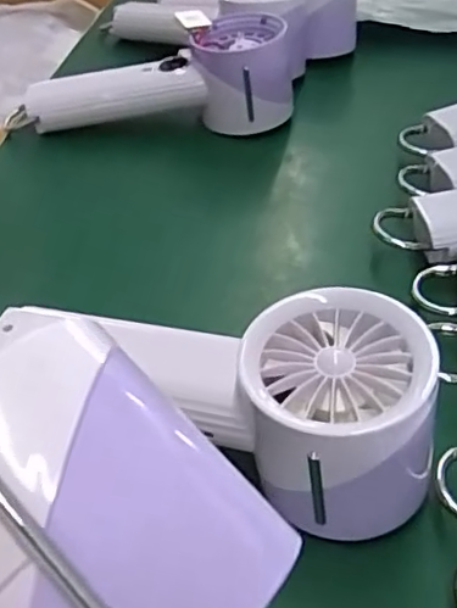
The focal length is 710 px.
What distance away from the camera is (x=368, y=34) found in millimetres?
585

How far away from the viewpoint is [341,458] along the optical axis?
21.6 cm

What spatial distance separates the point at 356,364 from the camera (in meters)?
0.233

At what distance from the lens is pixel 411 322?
0.785 ft

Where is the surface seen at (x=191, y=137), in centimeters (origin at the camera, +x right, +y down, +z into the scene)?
(-2.5, -11.4, 47.6)

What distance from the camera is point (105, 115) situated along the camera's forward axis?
0.473 metres

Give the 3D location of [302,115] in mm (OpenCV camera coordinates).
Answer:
(53, -136, 501)

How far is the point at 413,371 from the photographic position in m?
0.228

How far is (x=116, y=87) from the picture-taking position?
18.42 inches

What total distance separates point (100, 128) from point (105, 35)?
167 millimetres

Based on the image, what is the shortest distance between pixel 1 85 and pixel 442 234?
565 mm

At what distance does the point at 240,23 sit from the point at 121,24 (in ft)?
0.546

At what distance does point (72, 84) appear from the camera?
0.471m

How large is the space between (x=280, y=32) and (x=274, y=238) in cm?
14.8

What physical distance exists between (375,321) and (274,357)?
0.122 ft

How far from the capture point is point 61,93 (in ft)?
1.547

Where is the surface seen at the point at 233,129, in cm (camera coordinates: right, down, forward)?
(0.3, -11.7, 46.6)

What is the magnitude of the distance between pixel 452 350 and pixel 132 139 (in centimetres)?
26.5
